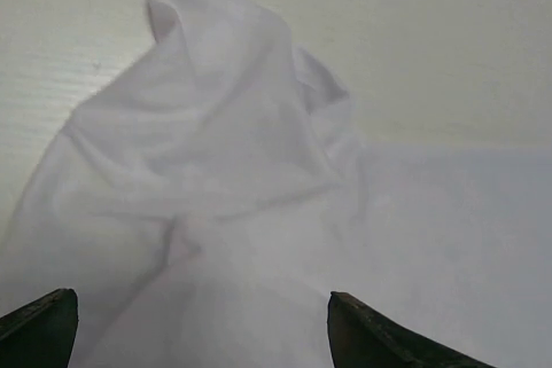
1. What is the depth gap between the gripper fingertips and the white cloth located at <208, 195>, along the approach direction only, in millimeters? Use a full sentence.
The white cloth lies ahead of the gripper tips, along the gripper axis, by 115 mm.
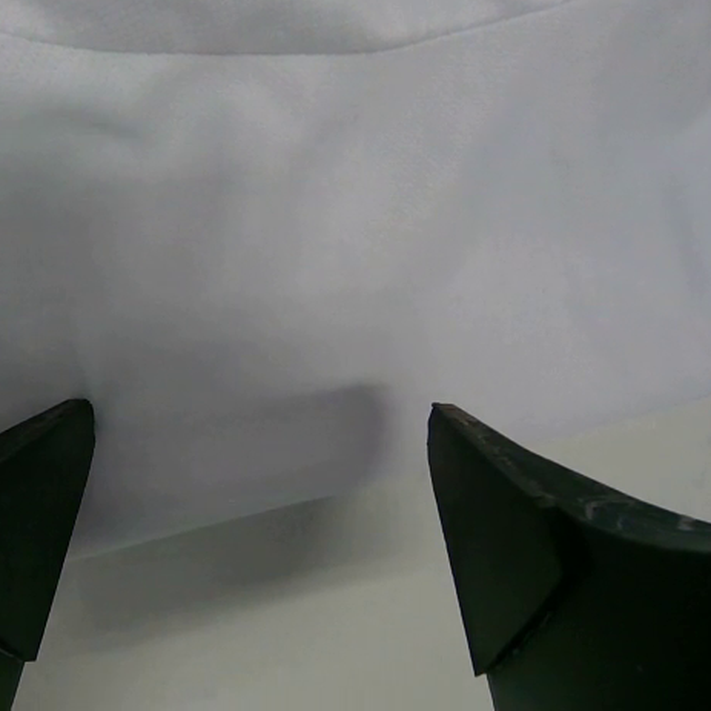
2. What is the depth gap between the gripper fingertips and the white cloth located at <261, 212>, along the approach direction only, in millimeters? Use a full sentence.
The white cloth located at <261, 212> lies ahead of the gripper tips, along the gripper axis, by 39 mm.
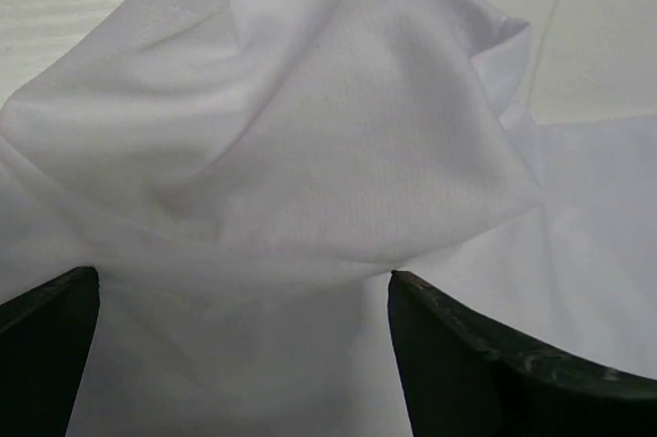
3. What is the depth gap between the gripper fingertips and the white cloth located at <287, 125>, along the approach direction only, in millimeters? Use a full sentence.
The white cloth lies ahead of the gripper tips, along the gripper axis, by 39 mm.
